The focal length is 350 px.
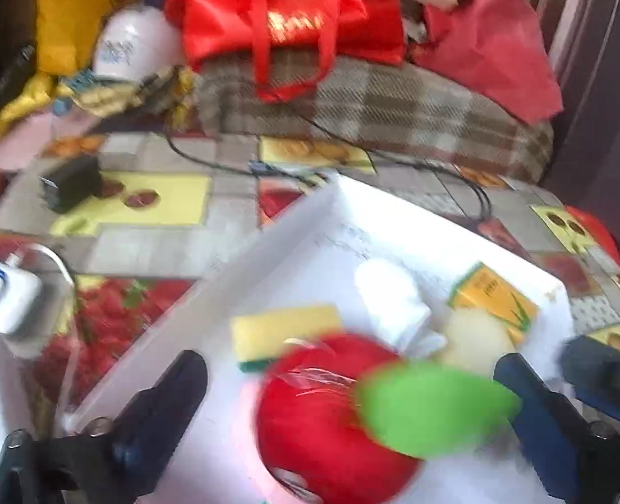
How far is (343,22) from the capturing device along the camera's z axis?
0.437m

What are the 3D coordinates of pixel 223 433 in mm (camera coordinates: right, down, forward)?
(-48, 95, 163)

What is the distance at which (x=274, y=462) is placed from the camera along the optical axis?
124 mm

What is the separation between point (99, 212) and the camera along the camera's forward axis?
0.958 feet

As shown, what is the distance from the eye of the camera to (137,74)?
0.527 meters

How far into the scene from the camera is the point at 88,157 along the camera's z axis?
300 mm

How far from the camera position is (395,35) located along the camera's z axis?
20.16 inches

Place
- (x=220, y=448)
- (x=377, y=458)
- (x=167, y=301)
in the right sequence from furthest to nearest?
(x=167, y=301) → (x=220, y=448) → (x=377, y=458)

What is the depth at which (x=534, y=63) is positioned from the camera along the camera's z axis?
47.5 cm

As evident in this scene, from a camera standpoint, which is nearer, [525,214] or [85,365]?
[85,365]

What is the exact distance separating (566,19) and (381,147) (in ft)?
1.929

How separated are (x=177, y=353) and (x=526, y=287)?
288mm

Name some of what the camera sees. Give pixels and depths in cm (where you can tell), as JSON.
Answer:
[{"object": "pale foam block", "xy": [478, 339], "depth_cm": 20.8}, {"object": "yellow tissue pack", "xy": [495, 297], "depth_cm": 24.2}, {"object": "yellow sponge", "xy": [288, 330], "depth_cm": 17.0}, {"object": "white sock", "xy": [394, 302], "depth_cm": 21.2}, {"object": "red plush apple", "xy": [335, 448]}]

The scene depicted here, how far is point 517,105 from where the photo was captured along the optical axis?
517mm

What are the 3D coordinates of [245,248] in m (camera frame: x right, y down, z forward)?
(-0.042, -0.002, 0.221)

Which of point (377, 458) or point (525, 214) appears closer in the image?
point (377, 458)

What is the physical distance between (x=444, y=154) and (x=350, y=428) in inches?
23.19

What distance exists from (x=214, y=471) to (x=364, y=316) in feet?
0.484
